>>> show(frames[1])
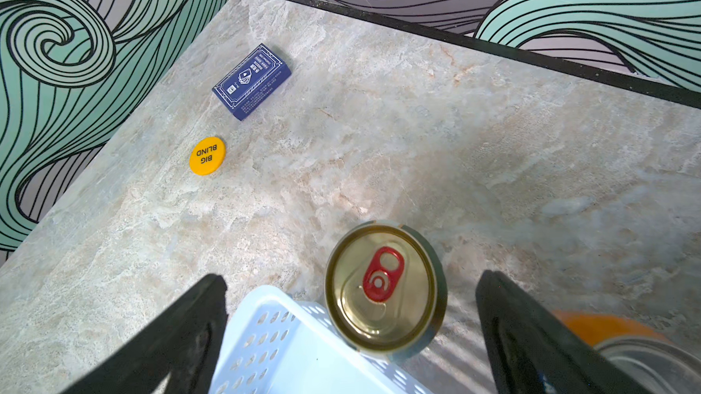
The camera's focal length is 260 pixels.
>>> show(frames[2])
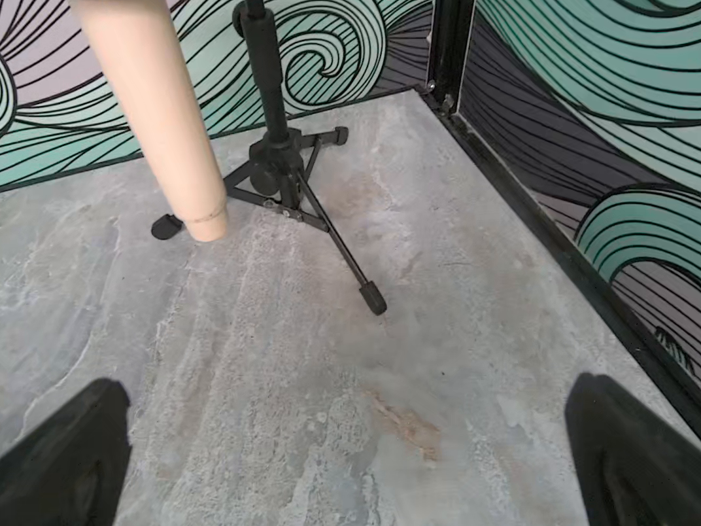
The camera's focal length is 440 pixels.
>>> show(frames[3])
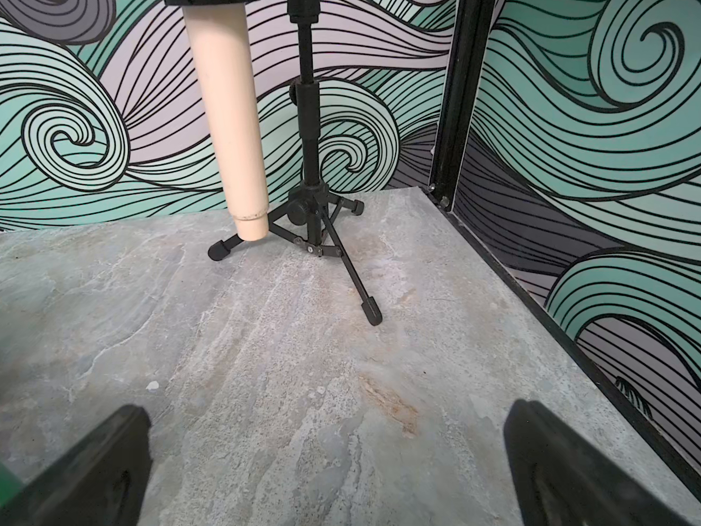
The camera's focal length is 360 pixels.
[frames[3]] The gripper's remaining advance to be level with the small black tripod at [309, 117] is 262 millimeters.
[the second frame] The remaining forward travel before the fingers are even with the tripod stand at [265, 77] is 232 millimeters.
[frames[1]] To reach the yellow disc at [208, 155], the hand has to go left.
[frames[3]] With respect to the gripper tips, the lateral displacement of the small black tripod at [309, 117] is 13 millimeters left.
